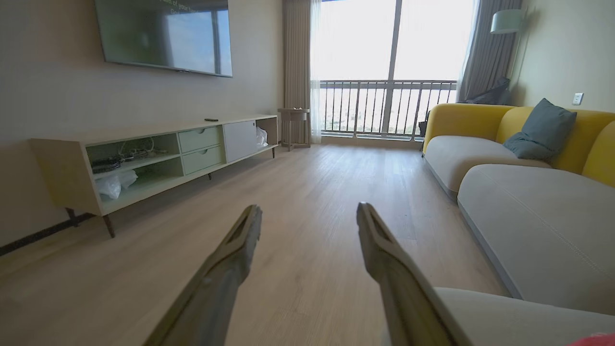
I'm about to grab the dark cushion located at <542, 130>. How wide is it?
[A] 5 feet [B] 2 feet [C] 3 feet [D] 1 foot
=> D
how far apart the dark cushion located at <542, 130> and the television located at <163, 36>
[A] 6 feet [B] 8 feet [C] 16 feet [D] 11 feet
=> B
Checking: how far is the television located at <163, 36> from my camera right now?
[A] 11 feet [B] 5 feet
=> B
